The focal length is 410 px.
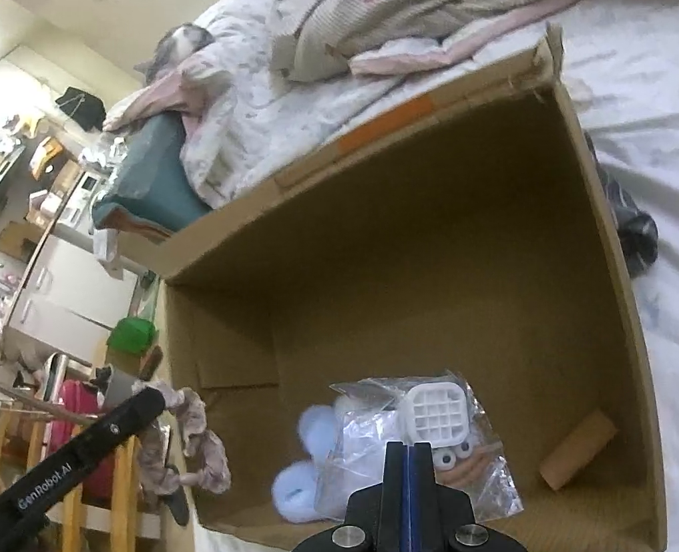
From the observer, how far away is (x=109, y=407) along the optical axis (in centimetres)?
163.3

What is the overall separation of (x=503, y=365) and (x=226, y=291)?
0.22 metres

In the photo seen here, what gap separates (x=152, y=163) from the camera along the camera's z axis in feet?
2.09

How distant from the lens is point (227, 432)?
0.29 m

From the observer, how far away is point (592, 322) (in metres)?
0.20

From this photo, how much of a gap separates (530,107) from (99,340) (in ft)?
9.02

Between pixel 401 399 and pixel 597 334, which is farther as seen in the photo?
pixel 597 334

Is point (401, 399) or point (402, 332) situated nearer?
point (401, 399)

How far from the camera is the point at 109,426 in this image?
0.18m

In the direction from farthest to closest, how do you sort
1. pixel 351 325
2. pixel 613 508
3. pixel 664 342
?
1. pixel 351 325
2. pixel 664 342
3. pixel 613 508

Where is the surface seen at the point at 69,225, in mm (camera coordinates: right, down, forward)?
(-1888, -434, 2405)

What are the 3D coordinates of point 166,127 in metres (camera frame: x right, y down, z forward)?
(-0.329, -0.286, 0.692)

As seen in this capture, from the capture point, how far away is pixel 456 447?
13.2 centimetres

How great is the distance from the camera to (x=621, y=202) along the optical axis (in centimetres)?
22.0

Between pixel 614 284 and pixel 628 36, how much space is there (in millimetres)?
399

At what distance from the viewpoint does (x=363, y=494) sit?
9.3 cm

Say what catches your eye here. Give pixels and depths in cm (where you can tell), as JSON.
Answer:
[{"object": "cardboard tube", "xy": [577, 449], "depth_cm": 17.8}, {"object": "clear plastic bag", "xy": [477, 476]}]
